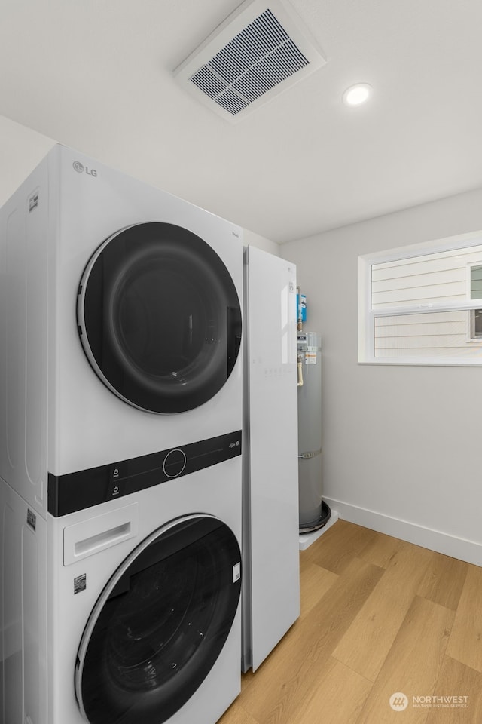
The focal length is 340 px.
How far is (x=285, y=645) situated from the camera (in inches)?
62.1

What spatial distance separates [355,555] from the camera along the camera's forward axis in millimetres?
2312

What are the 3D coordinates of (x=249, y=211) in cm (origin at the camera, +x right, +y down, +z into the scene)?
(6, -113, 253)

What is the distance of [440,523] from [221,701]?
1.87 meters

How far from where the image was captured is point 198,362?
1054 millimetres

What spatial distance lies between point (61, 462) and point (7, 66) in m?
1.47

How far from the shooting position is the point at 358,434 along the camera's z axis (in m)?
2.74

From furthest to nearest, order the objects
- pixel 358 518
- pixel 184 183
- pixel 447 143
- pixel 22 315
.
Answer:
pixel 358 518, pixel 184 183, pixel 447 143, pixel 22 315

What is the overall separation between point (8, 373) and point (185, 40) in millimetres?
1256

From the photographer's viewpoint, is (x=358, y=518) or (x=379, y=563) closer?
(x=379, y=563)

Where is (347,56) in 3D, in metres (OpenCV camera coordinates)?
(0.38, -1.10, 1.21)

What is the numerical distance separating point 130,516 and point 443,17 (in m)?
1.80

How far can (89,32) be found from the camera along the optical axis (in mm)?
1127

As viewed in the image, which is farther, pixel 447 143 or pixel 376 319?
pixel 376 319

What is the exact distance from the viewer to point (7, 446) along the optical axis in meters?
1.06

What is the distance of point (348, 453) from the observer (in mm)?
2799

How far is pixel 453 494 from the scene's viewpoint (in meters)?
2.32

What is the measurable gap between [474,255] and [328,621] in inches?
96.7

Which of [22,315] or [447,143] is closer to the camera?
[22,315]

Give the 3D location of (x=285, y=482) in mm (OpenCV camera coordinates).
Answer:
(211, 564, 1585)

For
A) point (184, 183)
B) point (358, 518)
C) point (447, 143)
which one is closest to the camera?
point (447, 143)

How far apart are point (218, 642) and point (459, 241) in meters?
2.67

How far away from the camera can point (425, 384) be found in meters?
2.42
